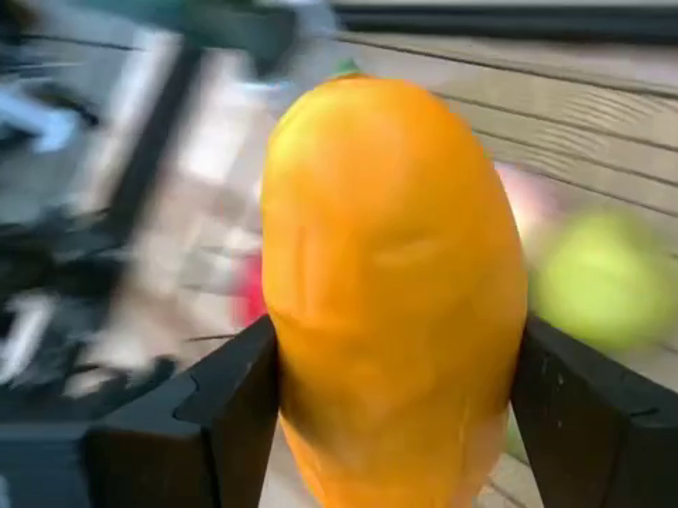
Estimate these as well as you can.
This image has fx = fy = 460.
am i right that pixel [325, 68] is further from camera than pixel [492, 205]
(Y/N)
Y.

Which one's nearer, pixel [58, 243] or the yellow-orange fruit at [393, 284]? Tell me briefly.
It looks like the yellow-orange fruit at [393, 284] is nearer.

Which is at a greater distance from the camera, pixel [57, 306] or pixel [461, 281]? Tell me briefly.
Pixel [57, 306] is the more distant one.

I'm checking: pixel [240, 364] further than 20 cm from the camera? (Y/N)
N.

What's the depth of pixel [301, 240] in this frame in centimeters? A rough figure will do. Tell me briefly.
Somewhere near 8 cm.

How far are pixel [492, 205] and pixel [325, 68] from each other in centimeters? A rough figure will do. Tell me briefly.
34 cm or so.

